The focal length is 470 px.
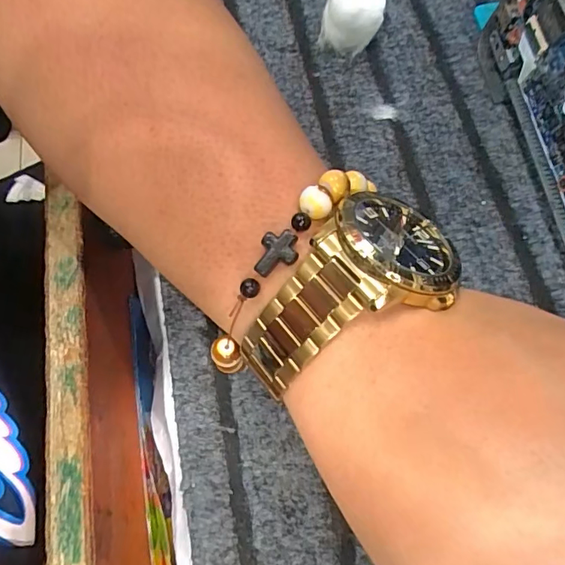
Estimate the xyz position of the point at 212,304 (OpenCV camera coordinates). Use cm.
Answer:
(-2.3, 0.7, 15.6)

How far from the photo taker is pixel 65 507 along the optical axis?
18.3 centimetres

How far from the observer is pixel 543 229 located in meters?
0.213

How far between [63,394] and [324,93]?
0.192 m

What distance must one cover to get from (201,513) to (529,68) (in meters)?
0.239

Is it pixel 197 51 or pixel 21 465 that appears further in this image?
pixel 21 465

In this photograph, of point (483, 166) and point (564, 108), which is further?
point (483, 166)

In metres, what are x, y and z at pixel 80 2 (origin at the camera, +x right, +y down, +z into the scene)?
(-0.072, -0.100, 0.172)

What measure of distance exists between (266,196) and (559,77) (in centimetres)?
15.1

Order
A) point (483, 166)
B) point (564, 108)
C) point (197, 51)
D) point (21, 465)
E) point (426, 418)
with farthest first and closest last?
point (21, 465) → point (483, 166) → point (564, 108) → point (197, 51) → point (426, 418)

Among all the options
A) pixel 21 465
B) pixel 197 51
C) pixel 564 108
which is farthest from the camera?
pixel 21 465

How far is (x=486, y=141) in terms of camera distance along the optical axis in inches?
9.19

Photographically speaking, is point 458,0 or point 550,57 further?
point 458,0

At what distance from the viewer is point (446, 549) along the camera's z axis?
0.100 metres

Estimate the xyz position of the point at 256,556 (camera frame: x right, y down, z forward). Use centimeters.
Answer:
(-0.9, 9.9, 17.1)

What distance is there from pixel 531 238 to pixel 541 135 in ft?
0.156

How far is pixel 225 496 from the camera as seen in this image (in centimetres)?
17.8

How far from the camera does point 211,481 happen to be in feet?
0.593

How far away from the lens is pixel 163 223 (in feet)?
0.508

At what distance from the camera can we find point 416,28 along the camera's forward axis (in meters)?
0.265

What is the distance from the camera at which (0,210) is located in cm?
42.7

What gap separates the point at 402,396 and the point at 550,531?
0.133 ft
